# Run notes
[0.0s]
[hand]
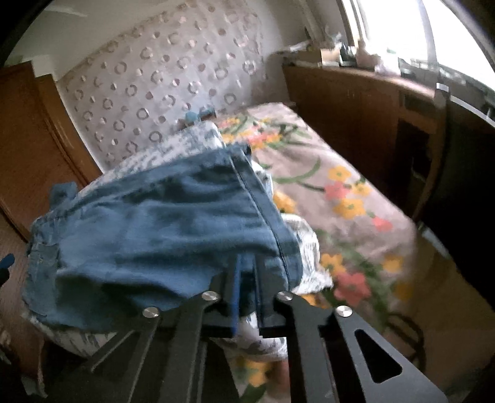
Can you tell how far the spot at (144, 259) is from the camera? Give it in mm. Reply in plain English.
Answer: Looks like 125mm.
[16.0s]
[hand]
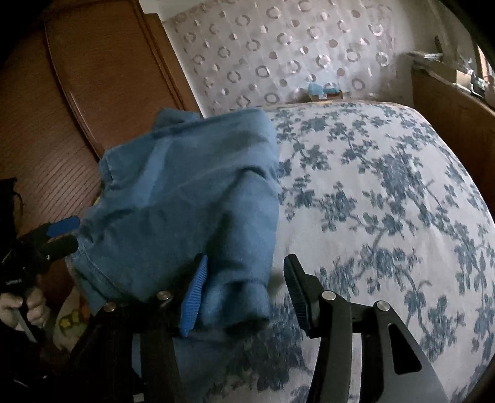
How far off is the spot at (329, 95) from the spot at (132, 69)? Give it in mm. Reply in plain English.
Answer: That's roughly 1734mm.
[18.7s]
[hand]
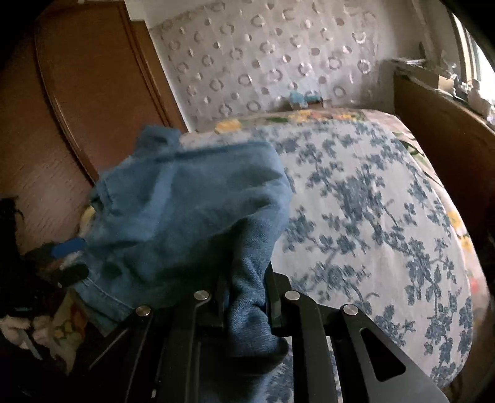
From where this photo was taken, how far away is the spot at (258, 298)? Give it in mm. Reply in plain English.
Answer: It's 85mm away.
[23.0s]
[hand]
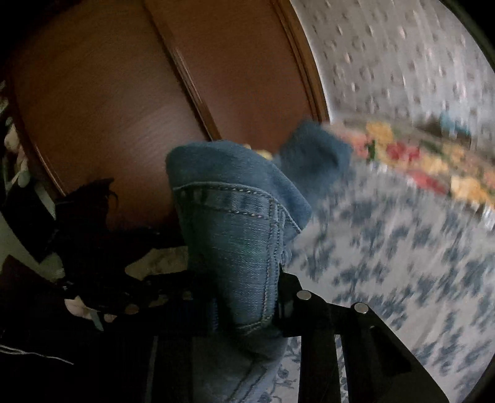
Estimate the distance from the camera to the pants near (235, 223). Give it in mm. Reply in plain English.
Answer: Its depth is about 81mm.
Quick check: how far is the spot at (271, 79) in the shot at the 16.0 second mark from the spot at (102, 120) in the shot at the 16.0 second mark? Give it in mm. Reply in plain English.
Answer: 1802mm or so.
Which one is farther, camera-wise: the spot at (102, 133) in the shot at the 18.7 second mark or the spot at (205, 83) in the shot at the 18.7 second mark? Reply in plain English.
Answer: The spot at (205, 83) in the shot at the 18.7 second mark is farther.
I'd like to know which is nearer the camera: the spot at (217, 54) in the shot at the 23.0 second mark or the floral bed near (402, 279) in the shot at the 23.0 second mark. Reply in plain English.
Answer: The floral bed near (402, 279) in the shot at the 23.0 second mark is nearer the lens.
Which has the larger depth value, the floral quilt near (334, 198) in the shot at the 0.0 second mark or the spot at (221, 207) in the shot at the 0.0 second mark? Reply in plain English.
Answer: Probably the floral quilt near (334, 198) in the shot at the 0.0 second mark.
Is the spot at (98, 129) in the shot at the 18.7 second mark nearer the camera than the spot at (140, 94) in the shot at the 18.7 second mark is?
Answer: yep
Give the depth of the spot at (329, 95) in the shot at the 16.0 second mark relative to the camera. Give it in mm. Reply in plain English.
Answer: Depth: 1533mm.
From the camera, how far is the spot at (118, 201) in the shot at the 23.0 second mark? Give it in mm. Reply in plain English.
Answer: It's 538mm away.
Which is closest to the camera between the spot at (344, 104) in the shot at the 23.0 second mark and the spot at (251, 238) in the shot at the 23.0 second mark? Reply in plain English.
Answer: The spot at (251, 238) in the shot at the 23.0 second mark is closer to the camera.
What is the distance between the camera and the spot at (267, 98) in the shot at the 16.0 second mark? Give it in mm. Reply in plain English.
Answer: The spot at (267, 98) in the shot at the 16.0 second mark sits about 1934mm away.
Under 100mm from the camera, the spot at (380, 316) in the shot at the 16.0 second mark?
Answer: yep
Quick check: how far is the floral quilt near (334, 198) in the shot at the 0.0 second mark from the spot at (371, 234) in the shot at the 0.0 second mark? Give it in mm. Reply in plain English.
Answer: Best guess: 144mm.
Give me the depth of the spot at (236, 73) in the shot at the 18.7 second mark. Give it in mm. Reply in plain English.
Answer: The spot at (236, 73) in the shot at the 18.7 second mark sits about 1703mm away.
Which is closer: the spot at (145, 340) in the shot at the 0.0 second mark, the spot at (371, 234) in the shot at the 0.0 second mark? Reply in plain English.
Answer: The spot at (145, 340) in the shot at the 0.0 second mark is closest.
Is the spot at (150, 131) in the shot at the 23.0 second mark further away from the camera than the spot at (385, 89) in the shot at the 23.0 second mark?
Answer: nope
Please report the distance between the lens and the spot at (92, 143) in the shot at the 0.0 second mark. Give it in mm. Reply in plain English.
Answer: Roughly 1794mm from the viewpoint.
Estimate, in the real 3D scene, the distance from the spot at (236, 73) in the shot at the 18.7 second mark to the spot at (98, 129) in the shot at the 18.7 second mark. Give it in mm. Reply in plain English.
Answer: ~1635mm
